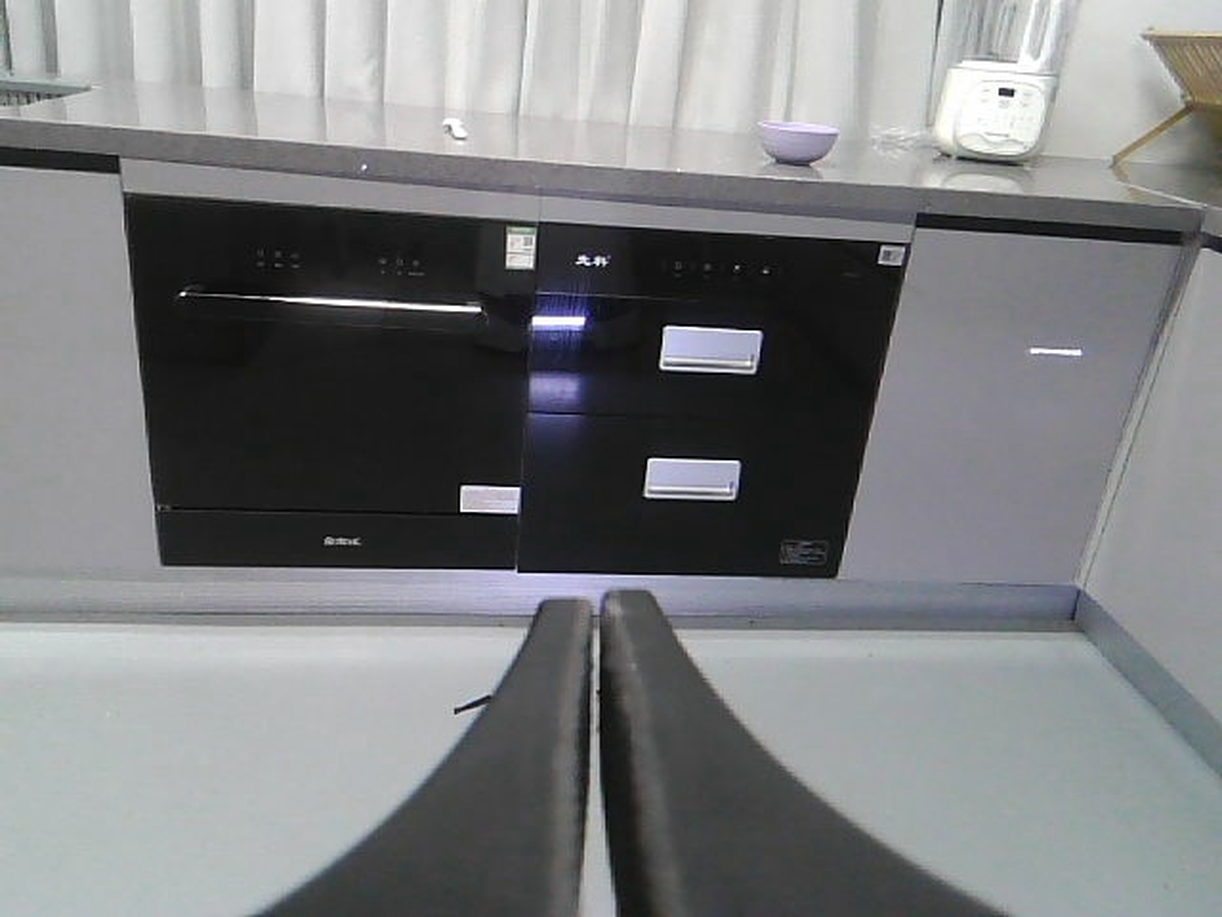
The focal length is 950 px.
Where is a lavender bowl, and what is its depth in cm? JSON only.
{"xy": [800, 140], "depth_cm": 152.3}
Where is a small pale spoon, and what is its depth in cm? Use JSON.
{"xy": [455, 130], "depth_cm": 155.3}
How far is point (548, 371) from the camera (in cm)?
152.1
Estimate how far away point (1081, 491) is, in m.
1.71
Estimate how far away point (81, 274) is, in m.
1.38
